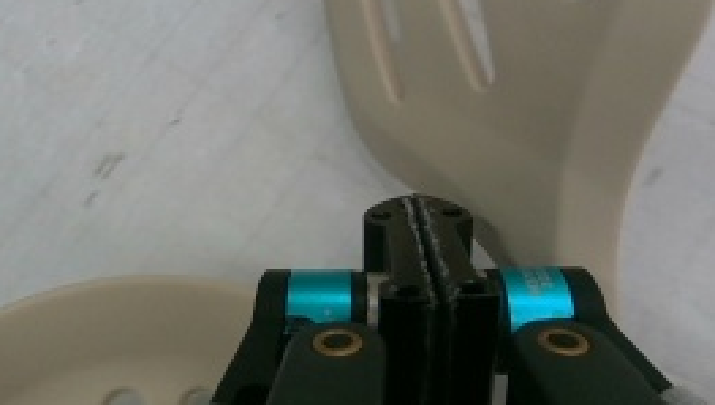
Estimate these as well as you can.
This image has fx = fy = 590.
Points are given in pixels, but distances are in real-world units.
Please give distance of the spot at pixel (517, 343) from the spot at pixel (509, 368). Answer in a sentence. The distance separating the spot at pixel (517, 343) and the spot at pixel (509, 368) is roughly 4 mm.
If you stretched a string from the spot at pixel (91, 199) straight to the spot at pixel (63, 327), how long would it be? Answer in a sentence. The segment joining the spot at pixel (91, 199) and the spot at pixel (63, 327) has a length of 34 mm.
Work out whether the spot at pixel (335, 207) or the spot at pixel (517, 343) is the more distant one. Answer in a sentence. Of the spot at pixel (335, 207) and the spot at pixel (517, 343), the camera is farther from the spot at pixel (335, 207).
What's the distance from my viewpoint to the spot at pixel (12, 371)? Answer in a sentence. The spot at pixel (12, 371) is at a depth of 133 mm.
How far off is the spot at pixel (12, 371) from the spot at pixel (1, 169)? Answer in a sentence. The 3D distance between the spot at pixel (1, 169) and the spot at pixel (12, 371) comes to 58 mm.
